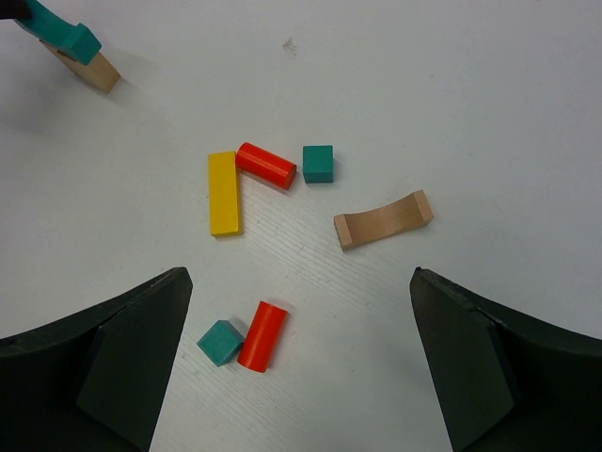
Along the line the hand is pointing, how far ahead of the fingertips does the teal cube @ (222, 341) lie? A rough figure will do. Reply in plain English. It's 3 cm.
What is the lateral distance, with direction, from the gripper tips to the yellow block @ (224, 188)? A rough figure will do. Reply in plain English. 7 cm to the left, more or less.
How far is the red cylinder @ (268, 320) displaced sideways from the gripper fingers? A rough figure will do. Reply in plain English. Probably 2 cm to the left.
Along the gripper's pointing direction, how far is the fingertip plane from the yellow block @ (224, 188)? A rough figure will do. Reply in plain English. Approximately 15 cm.
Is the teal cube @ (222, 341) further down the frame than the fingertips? Yes.
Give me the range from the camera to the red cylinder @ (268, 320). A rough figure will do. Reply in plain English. Somewhere near 28 cm.
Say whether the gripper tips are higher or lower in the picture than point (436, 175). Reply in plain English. The gripper tips are lower in the picture.
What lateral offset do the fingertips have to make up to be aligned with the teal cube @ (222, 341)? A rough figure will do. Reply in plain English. From here, 6 cm to the left.
